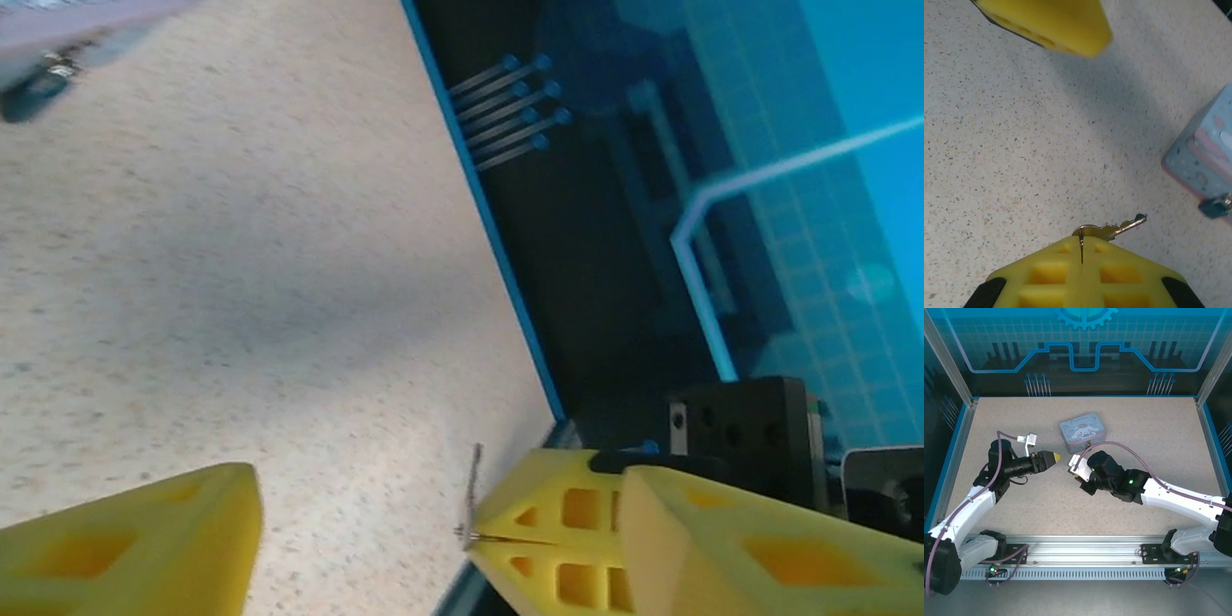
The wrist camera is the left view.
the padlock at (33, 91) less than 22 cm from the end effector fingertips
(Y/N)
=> N
